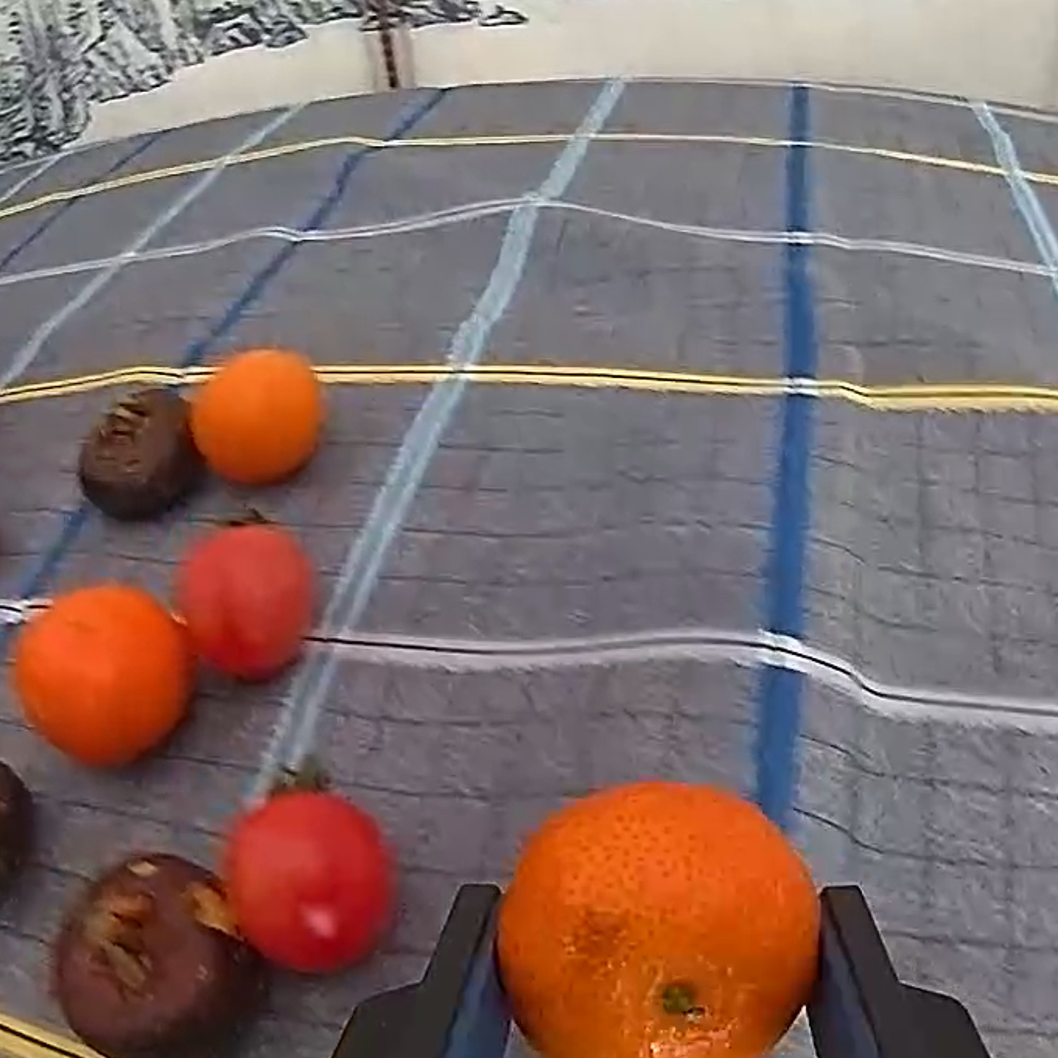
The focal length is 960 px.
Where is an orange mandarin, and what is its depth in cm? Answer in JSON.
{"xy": [660, 938], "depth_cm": 9.8}
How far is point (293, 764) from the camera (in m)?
0.194
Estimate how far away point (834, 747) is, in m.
0.188
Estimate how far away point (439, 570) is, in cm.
22.9
